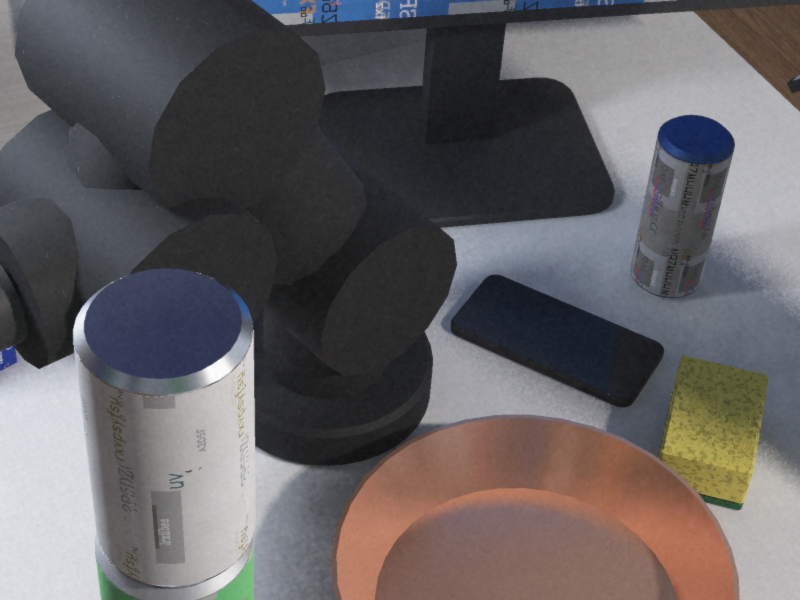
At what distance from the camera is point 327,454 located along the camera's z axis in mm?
1053

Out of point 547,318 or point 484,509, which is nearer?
point 484,509

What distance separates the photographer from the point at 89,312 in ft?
1.982

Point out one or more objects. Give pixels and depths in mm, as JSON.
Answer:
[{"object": "sponge", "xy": [714, 429], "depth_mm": 1053}, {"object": "can", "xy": [169, 424], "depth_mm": 593}]

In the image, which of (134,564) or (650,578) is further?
(650,578)

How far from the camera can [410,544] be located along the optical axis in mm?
1018

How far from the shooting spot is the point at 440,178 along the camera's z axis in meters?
1.268

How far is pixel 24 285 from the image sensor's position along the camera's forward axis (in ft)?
2.650

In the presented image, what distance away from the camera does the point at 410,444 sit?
102.3cm

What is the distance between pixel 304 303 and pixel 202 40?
0.236 m

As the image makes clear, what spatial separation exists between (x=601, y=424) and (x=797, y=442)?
132 millimetres

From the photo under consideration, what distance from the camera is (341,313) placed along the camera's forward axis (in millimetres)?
966

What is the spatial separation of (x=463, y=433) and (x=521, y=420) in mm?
38

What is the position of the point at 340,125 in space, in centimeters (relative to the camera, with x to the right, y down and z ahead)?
(-4.8, -14.0, 131.0)

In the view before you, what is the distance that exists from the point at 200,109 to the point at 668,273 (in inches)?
19.39

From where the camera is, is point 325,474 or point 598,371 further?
point 598,371

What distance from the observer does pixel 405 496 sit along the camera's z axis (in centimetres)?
102.4

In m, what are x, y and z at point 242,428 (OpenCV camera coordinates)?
(-0.060, 0.049, 0.621)
